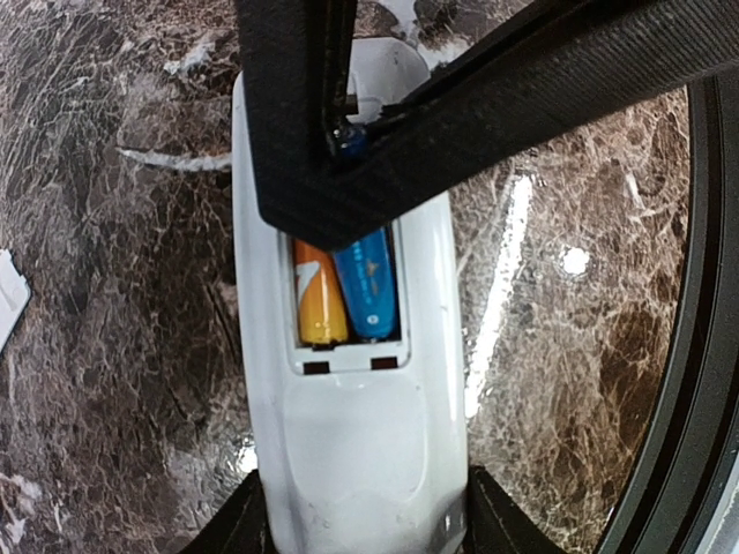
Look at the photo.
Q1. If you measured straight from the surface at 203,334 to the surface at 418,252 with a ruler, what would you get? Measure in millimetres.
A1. Approximately 59mm.

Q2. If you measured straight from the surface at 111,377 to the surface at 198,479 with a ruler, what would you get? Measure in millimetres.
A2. Approximately 38mm.

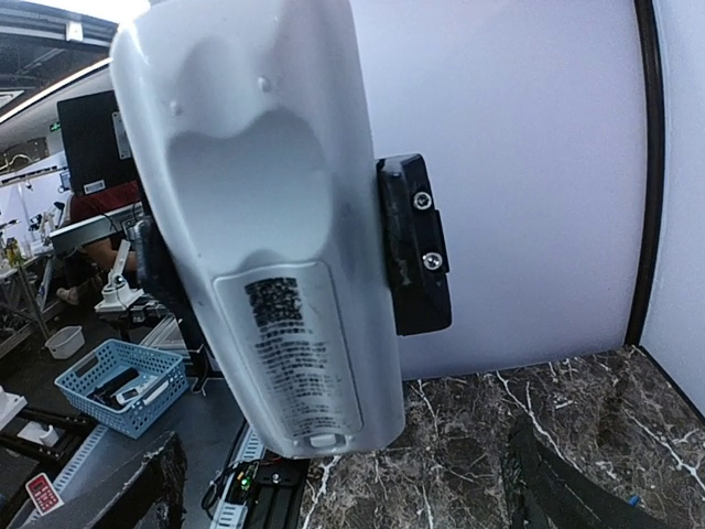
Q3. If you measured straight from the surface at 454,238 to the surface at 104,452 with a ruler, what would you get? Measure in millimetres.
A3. Approximately 807mm.

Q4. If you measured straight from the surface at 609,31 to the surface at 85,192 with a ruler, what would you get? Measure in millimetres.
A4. Approximately 1178mm.

